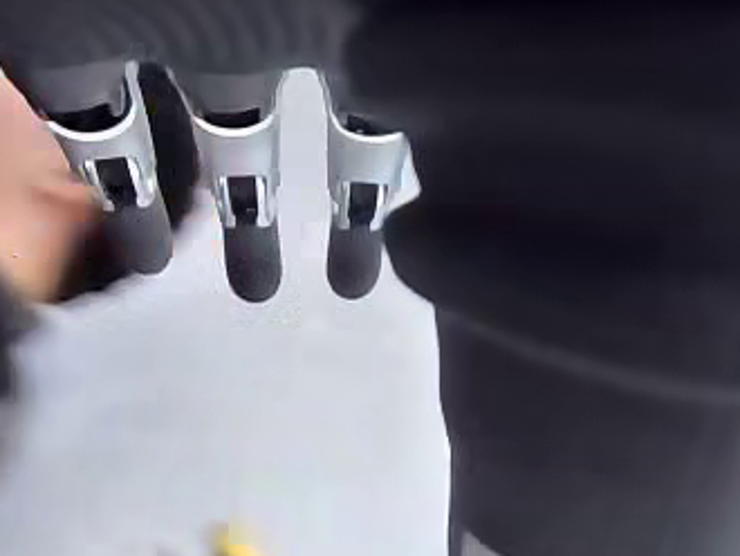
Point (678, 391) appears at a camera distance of 2.0 in.
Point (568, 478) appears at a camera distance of 2.5 in.
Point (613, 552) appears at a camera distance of 2.2 in.
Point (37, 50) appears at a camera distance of 2.9 in.
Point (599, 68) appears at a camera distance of 1.8 in.
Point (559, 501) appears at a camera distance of 2.4 in.
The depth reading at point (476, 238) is 2.2 in.
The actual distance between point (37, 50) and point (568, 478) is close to 2.7 in.
